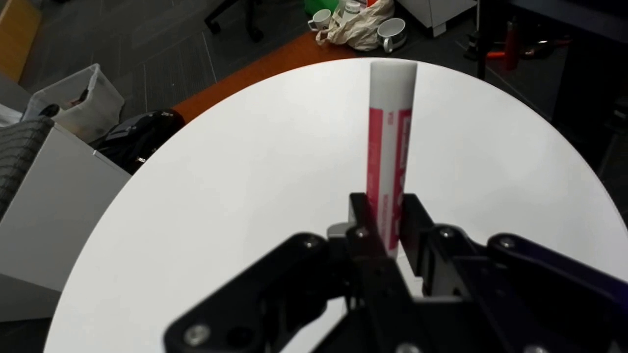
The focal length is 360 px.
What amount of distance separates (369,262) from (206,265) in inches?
13.71

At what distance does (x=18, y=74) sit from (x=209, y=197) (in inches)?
128.01

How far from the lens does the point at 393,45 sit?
144.5 cm

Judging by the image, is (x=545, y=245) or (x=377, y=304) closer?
(x=377, y=304)

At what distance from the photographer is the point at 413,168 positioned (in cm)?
38.5

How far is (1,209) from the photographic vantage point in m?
0.92

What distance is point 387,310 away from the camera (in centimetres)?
8.2

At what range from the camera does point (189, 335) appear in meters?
0.08

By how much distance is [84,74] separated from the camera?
73.76 inches

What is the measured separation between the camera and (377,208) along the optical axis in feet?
0.52

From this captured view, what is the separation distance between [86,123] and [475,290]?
2.07m

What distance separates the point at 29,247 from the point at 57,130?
0.34 metres

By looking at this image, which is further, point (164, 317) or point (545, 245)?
point (164, 317)

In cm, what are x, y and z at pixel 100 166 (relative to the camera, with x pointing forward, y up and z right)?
(119.9, 3.6, -72.0)

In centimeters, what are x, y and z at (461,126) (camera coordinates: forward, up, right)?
(39.0, 5.5, 15.7)

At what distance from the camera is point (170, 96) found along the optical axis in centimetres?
190.4

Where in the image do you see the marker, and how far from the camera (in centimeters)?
[390,142], 14.6 centimeters

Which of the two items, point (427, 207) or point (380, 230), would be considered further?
point (427, 207)
